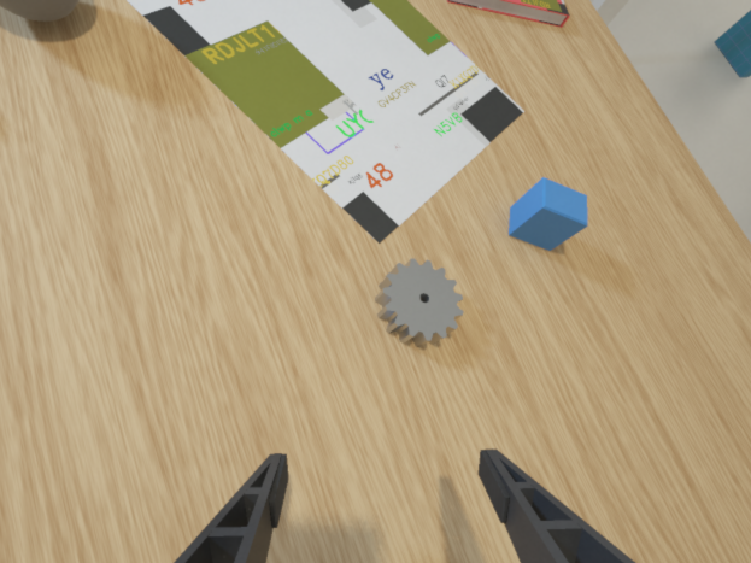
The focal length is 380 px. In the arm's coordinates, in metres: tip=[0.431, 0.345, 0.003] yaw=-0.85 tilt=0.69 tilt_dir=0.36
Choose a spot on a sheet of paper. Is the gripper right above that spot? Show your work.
Sheet of paper: at (346, 93)
Spot straight below the gripper: (347, 460)
Gap right in the picture ≈ 0.002 m
Gap up in the picture ≈ 0.257 m
Picture right, in the arm's axes = (cos(yaw), sin(yaw)) = (cos(-0.85), sin(-0.85)) = (0.660, -0.751)
Picture up, in the arm's axes = (-sin(yaw), cos(yaw)) = (0.751, 0.660)
Move = gap right * picture right + gap up * picture up = 0.002 * (0.660, -0.751) + 0.257 * (0.751, 0.660) = (0.194, 0.168) m
New position = tip + move = (0.431, 0.345) + (0.194, 0.168) = (0.625, 0.513) m
Length of the move = sqrt(0.194^2 + 0.168^2) = 0.257 m
Lined up (within 0.02 m)? 0.257 >= 0.02, so no
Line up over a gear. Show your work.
Gear: at (416, 312)
Spot straight below the gripper: (347, 460)
Gap right in the picture ≈ 0.039 m
Gap up in the picture ≈ 0.081 m
Picture right, in the arm's axes = (cos(yaw), sin(yaw)) = (cos(-0.85), sin(-0.85)) = (0.660, -0.751)
Picture up, in the arm's axes = (-sin(yaw), cos(yaw)) = (0.751, 0.660)
Move = gap right * picture right + gap up * picture up = 0.039 * (0.660, -0.751) + 0.081 * (0.751, 0.660) = (0.087, 0.024) m
New position = tip + move = (0.431, 0.345) + (0.087, 0.024) = (0.518, 0.369) m
Length of the move = sqrt(0.087^2 + 0.024^2) = 0.090 m
Lined up to begin with (within 0.02 m)? 0.090 >= 0.02, so no
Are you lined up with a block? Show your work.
Block: at (549, 215)
Spot straight below the gripper: (347, 460)
Gap right in the picture ≈ 0.134 m
Gap up in the picture ≈ 0.153 m
Picture right, in the arm's axes = (cos(yaw), sin(yaw)) = (cos(-0.85), sin(-0.85)) = (0.660, -0.751)
Picture up, in the arm's axes = (-sin(yaw), cos(yaw)) = (0.751, 0.660)
Move = gap right * picture right + gap up * picture up = 0.134 * (0.660, -0.751) + 0.153 * (0.751, 0.660) = (0.203, 0.000) m
New position = tip + move = (0.431, 0.345) + (0.203, 0.000) = (0.634, 0.345) m
Length of the move = sqrt(0.203^2 + 0.000^2) = 0.203 m
Lined up (within 0.02 m)? 0.203 >= 0.02, so no
